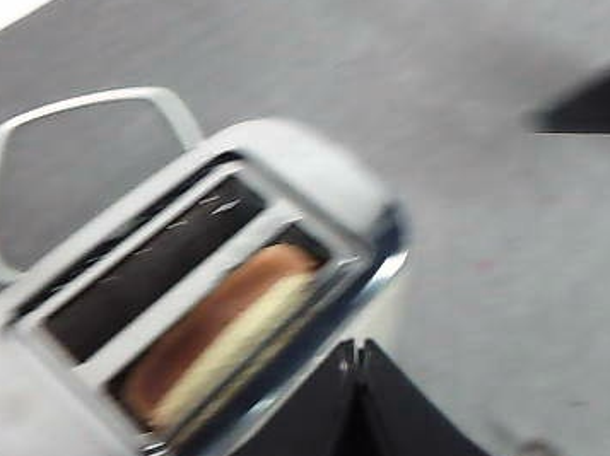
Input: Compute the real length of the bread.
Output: 4.9 inches.
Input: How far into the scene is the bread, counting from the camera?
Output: 15.7 inches.
